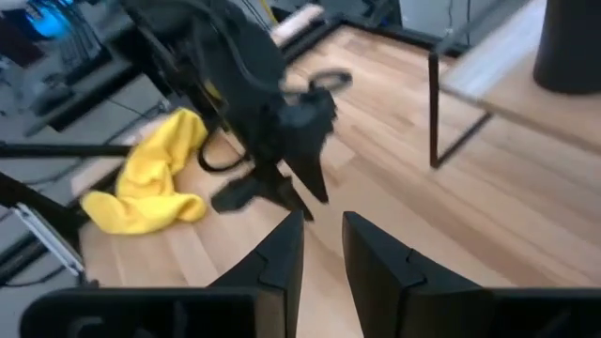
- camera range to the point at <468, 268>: 0.333 meters.
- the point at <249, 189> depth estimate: 0.295 meters.
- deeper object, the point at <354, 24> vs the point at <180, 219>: The point at <354, 24>.
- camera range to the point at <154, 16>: 0.262 meters.
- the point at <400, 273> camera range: 0.065 meters.
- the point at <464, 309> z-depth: 0.043 meters.
